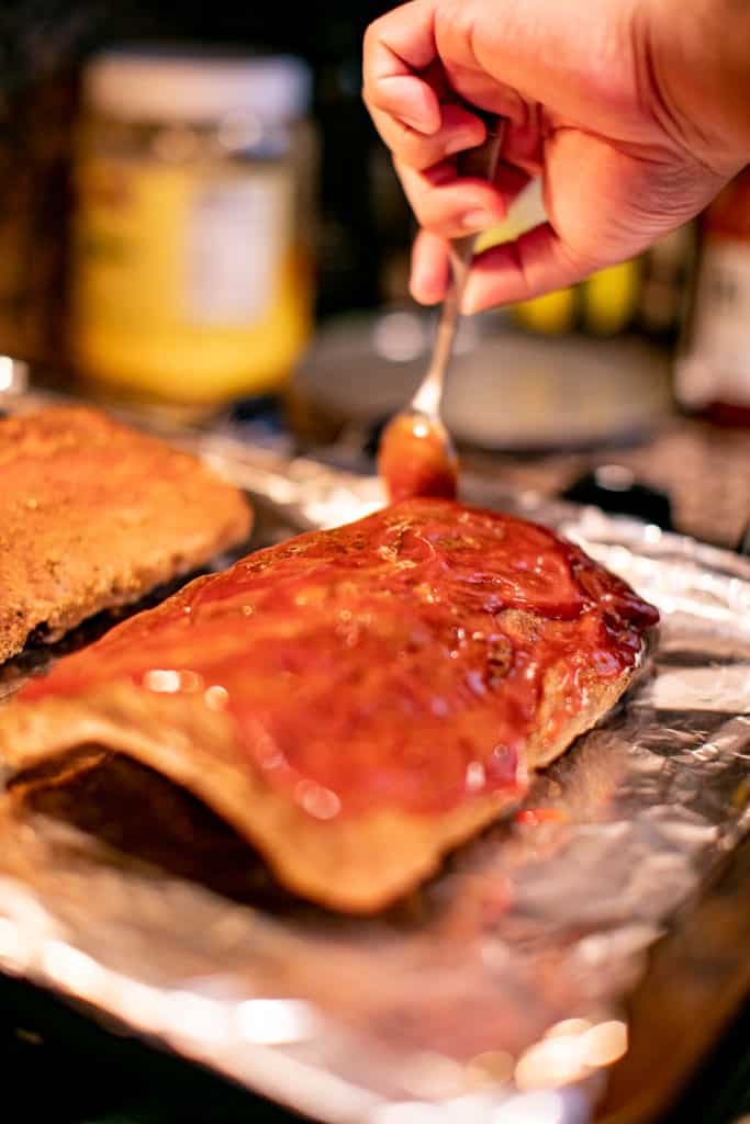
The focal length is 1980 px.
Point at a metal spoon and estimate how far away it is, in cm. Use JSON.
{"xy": [433, 383], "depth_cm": 60.6}
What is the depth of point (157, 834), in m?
0.478
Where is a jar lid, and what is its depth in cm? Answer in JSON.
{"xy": [196, 85], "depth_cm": 78.6}
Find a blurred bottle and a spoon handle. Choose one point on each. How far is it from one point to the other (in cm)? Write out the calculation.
Blurred bottle: pixel (192, 226), depth ≈ 80.2 cm
Spoon handle: pixel (459, 276), depth ≈ 58.7 cm
Difference across the image ≈ 11.1 cm
Depth difference = 80.2 − 58.7 = 21.5 cm
Distance = √(difference across the image² + depth difference²) = √(11.1² + 21.5²) = 24.2 cm
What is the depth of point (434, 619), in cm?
49.2
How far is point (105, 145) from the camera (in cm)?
80.9
